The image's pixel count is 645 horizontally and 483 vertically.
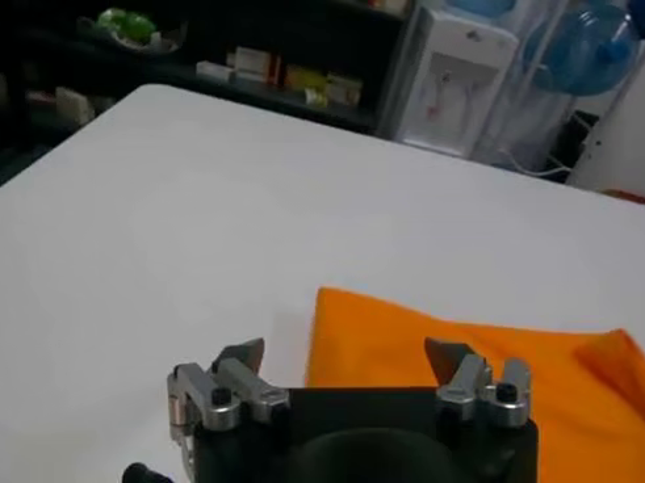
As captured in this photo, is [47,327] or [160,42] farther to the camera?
[160,42]

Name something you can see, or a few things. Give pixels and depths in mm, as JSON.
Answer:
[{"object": "shirt", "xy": [547, 360], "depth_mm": 324}]

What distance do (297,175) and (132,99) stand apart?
24.0cm

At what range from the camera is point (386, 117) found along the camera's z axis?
171.6 cm

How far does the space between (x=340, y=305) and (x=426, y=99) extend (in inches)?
53.77

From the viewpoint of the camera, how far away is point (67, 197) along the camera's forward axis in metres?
0.358

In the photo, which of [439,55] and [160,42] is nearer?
[439,55]

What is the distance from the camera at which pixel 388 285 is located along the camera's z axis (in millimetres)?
359

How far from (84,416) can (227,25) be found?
71.61 inches

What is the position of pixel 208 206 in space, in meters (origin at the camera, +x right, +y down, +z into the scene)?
(-0.103, -0.031, 0.392)

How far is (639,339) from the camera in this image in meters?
0.376

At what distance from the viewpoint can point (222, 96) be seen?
5.704ft

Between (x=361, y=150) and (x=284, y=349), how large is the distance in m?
0.353

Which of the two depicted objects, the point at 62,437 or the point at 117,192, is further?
the point at 117,192

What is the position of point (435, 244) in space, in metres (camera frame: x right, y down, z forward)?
(0.111, 0.003, 0.427)

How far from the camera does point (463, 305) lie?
0.360m

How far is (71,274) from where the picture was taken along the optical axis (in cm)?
29.3

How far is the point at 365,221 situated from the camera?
434 millimetres
